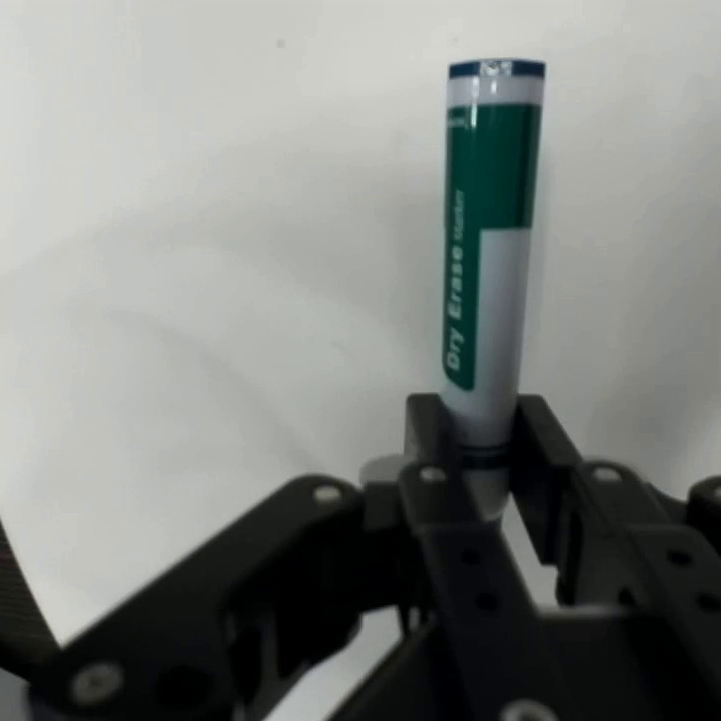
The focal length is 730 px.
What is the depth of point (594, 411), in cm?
21.8
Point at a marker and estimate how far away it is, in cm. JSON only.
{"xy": [492, 86], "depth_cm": 13.1}
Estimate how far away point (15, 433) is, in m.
0.254
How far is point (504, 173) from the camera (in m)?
0.136
